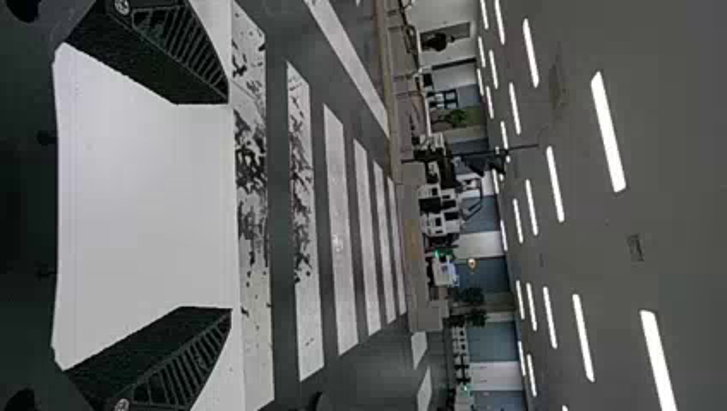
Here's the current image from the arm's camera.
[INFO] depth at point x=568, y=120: 16.7 feet
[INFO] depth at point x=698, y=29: 7.7 feet
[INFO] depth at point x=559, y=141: 18.4 feet
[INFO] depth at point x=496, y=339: 46.1 feet
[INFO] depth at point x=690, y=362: 9.5 feet
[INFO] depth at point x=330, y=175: 11.2 feet
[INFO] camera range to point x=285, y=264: 7.8 feet
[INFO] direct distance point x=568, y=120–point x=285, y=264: 14.8 feet
